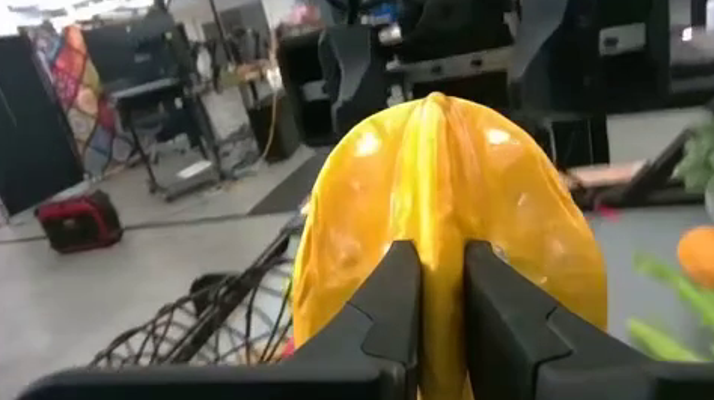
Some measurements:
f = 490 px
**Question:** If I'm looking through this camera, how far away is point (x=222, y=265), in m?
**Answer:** 2.788 metres

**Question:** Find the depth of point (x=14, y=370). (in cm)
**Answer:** 235.4 centimetres

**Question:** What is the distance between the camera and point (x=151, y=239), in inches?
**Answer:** 137.1 inches

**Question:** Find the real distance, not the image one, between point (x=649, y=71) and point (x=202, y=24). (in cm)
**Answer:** 476.2 centimetres

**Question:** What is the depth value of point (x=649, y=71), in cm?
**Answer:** 20.2 centimetres

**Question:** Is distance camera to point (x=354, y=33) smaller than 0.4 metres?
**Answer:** Yep

